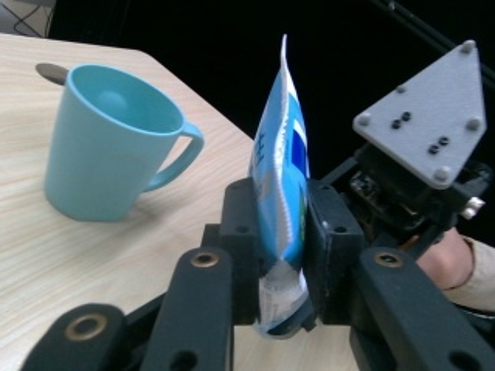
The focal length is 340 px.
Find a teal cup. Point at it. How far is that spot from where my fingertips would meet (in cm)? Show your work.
Where the fingertips would meet: at (274, 207), depth ≈ 11.4 cm
Teal cup: at (123, 124), depth ≈ 21.7 cm
Forward = object depth - fingertip depth = 21.7 - 11.4 = 10.3 cm
Right of the fingertips ≈ -8.8 cm
Down from the fingertips ≈ -4.6 cm
Distance = √(forward² + right² + down²) = √(10.3² + (-8.8)² + (-4.6)²) = 14.3 cm
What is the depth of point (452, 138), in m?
0.154
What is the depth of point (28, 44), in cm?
42.5
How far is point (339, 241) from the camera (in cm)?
7.3
